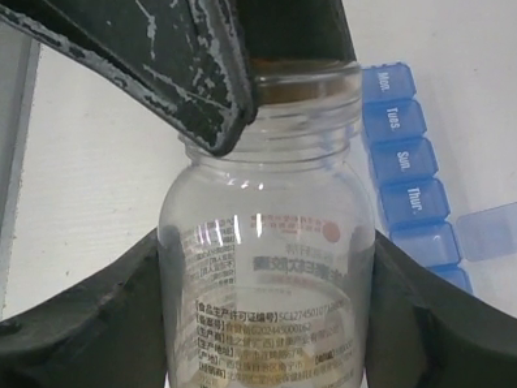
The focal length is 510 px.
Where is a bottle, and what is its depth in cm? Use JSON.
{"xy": [266, 231], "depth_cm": 10.5}
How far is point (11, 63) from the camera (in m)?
0.397
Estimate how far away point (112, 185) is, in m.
0.349
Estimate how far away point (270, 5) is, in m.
0.118
